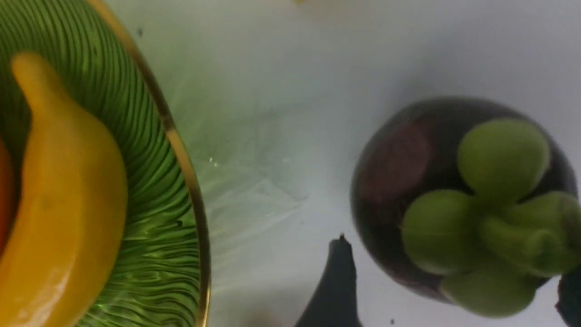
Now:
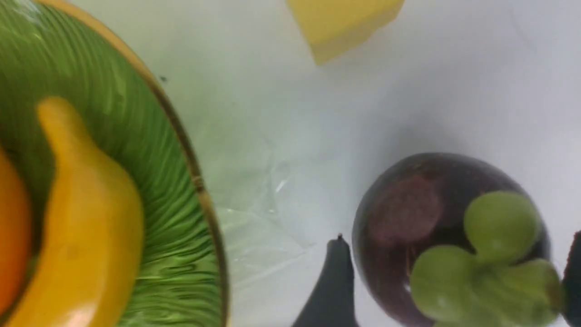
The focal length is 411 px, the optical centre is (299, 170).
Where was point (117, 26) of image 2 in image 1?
out of view
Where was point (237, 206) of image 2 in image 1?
[224, 160]
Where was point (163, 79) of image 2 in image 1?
[140, 32]
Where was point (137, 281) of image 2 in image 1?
[123, 242]
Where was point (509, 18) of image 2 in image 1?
out of view
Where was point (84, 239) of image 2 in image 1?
[57, 190]
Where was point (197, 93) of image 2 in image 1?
[177, 44]
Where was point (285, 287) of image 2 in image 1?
[280, 244]
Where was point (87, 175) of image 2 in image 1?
[60, 125]
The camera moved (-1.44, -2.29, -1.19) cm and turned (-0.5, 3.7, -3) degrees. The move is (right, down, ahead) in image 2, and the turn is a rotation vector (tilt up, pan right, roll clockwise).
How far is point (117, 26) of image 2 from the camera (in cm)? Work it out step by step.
In image 1: out of view, so can't triangulate
Estimated depth ≈ 17.8 cm
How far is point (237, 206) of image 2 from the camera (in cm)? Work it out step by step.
In image 1: (224, 160)
Lens distortion: small
With the camera's turn undone = (224, 160) rotated by (0.5, -3.7, 3) degrees = (197, 152)
Shift in y = 152 − 206 = -54 px
Pixels from centre = 152 − 170 = -18 px
Depth = (focal length × move down − pixels from centre × move ahead) / shift = (411 × (-2.29) − (-18) × (-1.19)) / (-54) = (-941.19 − 21.42) / (-54) = -962.61 / (-54) = 17.8 cm
